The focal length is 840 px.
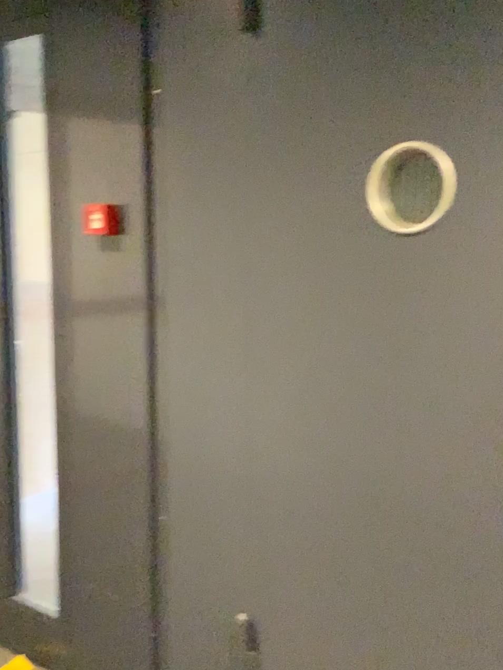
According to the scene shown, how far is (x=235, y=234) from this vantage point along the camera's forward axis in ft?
7.01

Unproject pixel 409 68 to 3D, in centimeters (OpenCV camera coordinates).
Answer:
(33, -56, 180)

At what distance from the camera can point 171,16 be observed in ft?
7.24

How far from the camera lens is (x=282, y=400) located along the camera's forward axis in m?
2.09

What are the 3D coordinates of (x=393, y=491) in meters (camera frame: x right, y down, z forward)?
(0.32, 0.35, 1.91)

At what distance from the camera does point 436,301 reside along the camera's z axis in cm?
181

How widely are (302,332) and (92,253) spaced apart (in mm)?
731

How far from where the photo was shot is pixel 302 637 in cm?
212

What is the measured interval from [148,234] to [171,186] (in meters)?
0.15

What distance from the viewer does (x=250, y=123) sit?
2.07 metres

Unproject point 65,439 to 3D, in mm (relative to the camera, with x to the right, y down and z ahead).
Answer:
(-560, 315, 2507)

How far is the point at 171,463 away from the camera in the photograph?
2.35m

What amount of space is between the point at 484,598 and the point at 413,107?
1050mm

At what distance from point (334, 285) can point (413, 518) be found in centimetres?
56

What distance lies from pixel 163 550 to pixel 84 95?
1314 mm

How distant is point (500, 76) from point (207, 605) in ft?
5.03

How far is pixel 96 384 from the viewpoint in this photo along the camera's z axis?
2.46 meters

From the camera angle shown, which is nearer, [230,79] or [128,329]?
[230,79]

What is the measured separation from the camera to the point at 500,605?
1777 millimetres
